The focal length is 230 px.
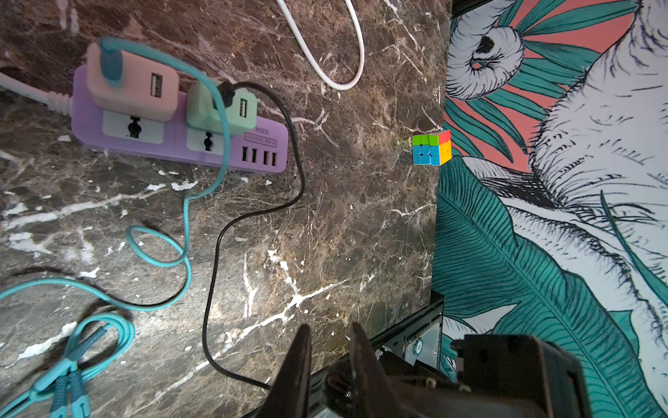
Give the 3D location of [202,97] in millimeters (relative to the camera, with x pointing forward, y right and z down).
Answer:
(152, -81, -64)

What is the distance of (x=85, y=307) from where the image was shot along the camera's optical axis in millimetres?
176

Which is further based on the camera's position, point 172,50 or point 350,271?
point 350,271

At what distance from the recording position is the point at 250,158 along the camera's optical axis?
22.4cm

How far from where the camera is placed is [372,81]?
384 mm

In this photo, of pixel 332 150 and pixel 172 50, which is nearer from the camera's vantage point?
pixel 172 50

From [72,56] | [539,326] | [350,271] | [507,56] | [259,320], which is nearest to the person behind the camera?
[72,56]

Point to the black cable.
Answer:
(216, 254)

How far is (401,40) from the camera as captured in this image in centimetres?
43.3

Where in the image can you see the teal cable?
[187, 232]

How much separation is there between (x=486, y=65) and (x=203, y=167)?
0.688 metres

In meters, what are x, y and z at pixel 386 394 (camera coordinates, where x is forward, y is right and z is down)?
(0.061, 0.015, 0.047)

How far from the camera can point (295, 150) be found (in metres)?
0.290

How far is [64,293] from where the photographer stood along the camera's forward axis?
16.8 cm

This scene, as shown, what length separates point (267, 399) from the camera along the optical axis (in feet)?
0.199

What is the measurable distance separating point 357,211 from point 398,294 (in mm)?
216

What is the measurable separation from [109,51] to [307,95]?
0.226 meters

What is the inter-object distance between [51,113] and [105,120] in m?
0.041

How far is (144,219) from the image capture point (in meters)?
0.197
